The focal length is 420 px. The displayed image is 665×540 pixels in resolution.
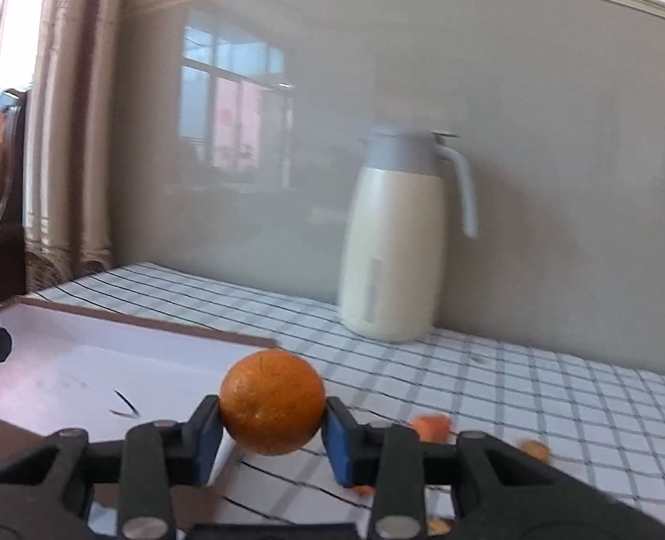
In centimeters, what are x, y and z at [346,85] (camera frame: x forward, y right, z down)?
(62.1, 2.7, -28.3)

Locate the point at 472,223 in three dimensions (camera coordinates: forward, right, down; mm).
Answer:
(505, 171, -58)

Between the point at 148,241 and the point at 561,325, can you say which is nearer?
the point at 561,325

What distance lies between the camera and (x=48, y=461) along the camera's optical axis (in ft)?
0.224

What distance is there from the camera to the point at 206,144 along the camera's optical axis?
0.721 meters

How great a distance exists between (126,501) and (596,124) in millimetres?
655

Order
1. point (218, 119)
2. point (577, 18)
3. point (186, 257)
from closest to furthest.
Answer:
point (577, 18)
point (218, 119)
point (186, 257)

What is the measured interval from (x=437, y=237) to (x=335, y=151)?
22.0cm

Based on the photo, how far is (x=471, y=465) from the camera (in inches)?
3.07

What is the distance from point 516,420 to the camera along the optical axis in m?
0.383

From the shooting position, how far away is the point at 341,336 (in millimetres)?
548

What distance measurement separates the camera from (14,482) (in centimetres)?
5.9

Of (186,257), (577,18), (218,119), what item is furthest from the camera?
(186,257)

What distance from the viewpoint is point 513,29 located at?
20.36 inches

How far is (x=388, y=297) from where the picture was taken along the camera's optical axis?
525 mm

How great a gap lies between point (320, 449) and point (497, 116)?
494 mm

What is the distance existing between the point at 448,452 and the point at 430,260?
0.452 metres

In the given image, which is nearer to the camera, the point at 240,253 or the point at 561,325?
the point at 561,325

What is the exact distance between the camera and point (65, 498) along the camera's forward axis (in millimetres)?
56

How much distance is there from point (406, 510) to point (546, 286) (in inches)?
23.09

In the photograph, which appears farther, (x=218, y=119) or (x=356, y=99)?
(x=218, y=119)

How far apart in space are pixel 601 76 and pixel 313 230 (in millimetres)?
516

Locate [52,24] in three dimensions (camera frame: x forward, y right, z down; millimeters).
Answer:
(629, -539, -519)
